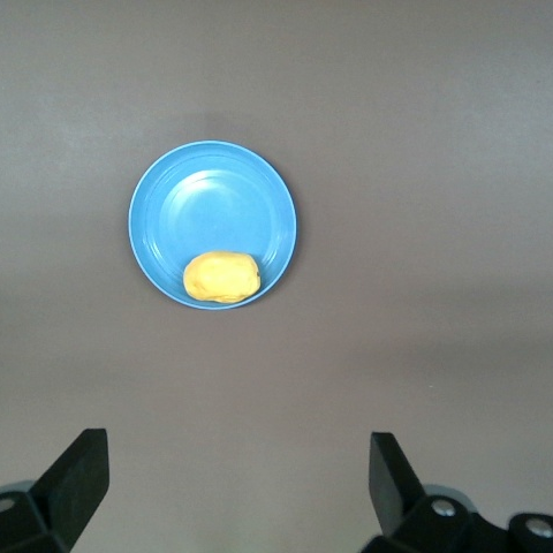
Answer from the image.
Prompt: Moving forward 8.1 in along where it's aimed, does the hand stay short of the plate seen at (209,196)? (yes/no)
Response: Yes.

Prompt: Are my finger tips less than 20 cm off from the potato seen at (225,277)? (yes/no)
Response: No.

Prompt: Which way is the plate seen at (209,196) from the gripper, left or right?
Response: Left, no doubt.

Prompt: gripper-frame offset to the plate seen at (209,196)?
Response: Shift 2.5 in to the left, 4.5 in up and 15.7 in forward.

